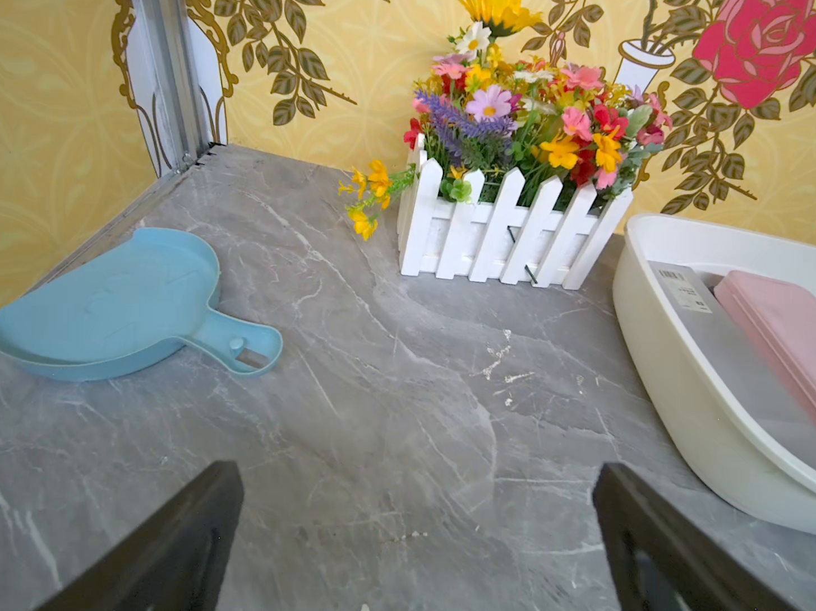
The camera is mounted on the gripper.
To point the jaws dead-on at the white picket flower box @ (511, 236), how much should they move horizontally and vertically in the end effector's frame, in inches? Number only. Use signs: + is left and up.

-3.9, -2.0

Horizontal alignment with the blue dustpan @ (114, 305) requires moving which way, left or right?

left

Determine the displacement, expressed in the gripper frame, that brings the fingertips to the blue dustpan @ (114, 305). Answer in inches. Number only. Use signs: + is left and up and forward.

9.1, -2.6, 7.4

